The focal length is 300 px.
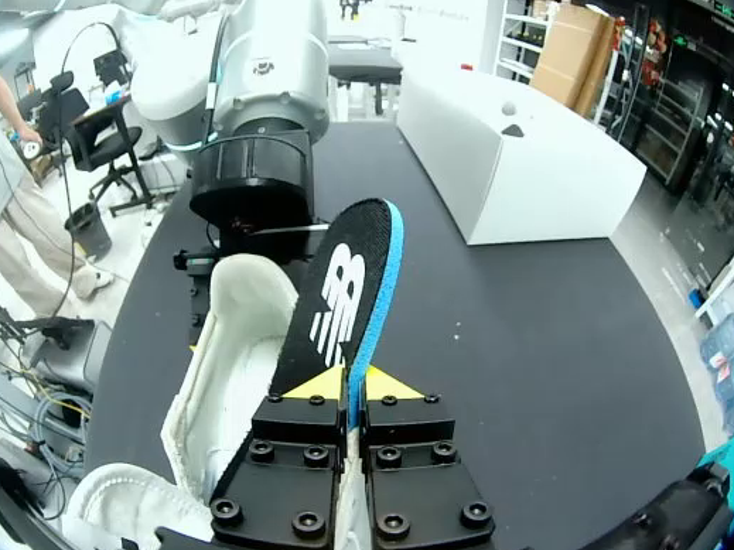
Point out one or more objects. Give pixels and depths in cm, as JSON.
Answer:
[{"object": "dark insole", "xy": [342, 287], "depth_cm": 12.9}]

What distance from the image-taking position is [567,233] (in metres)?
0.362

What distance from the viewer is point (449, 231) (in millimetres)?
359

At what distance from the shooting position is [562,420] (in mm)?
205

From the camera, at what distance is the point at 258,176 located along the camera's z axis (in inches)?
5.36

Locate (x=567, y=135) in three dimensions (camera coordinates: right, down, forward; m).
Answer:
(0.367, -0.246, 0.408)

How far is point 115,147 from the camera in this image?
1291mm

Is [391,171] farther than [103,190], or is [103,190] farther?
[103,190]

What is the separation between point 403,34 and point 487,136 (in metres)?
3.686

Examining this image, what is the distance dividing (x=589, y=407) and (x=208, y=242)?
452 millimetres

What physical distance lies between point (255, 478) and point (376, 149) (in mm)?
518

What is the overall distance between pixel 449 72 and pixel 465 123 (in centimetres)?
29.6

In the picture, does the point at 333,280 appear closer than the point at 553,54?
Yes

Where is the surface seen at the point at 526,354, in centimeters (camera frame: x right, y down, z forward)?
(15.3, 7.7, 25.1)

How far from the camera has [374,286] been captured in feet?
0.372

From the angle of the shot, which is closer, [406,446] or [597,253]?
[406,446]

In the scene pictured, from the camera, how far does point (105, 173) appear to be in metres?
1.556

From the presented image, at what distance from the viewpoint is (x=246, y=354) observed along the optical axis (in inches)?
7.54
